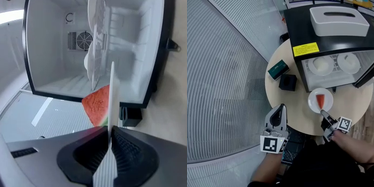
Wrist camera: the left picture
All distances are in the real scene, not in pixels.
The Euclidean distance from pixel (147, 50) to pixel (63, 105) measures 101.8 cm.
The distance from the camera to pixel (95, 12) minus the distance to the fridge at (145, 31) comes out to -3.4 cm.
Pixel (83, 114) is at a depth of 91.0 cm.
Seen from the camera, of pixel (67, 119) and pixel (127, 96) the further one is pixel (67, 119).
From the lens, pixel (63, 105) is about 101.8 cm away.
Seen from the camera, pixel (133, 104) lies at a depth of 24.7 cm.
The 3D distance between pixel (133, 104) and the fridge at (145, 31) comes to 26.6 cm.
